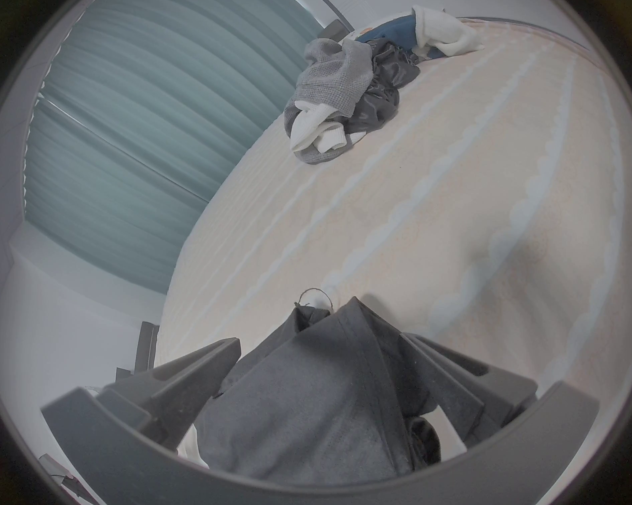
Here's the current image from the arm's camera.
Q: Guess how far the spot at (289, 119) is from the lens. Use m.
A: 0.28 meters
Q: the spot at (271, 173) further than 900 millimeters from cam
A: no
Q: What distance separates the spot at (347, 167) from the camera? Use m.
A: 0.20 meters
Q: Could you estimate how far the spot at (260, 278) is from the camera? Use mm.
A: 228 millimeters
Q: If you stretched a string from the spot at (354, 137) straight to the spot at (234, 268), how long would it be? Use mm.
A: 290 millimeters
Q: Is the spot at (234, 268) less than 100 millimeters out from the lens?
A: no
